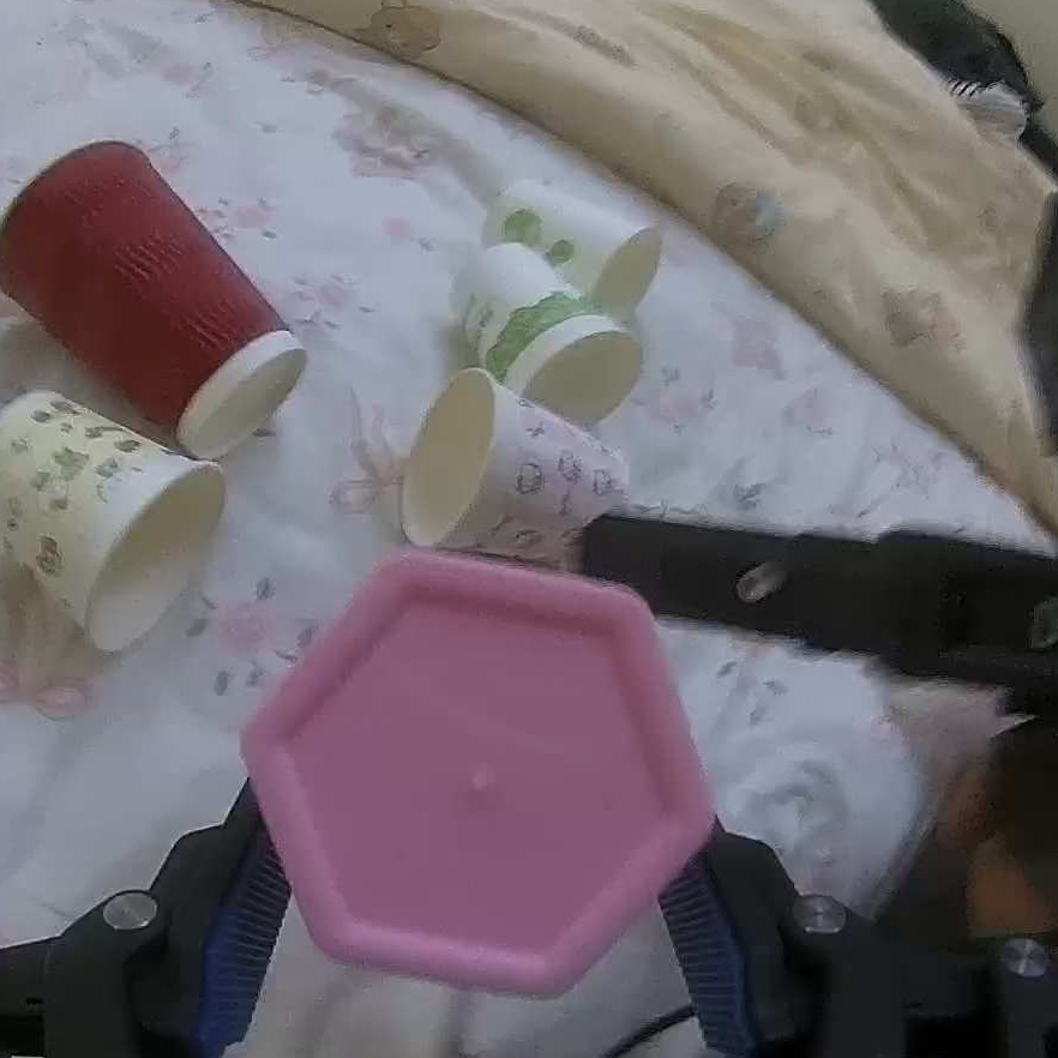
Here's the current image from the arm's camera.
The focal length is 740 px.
> The pink hexagonal cup at 478,774 — how wide is it in reality in cm? Answer in a sentence.
My estimate is 4.5 centimetres.
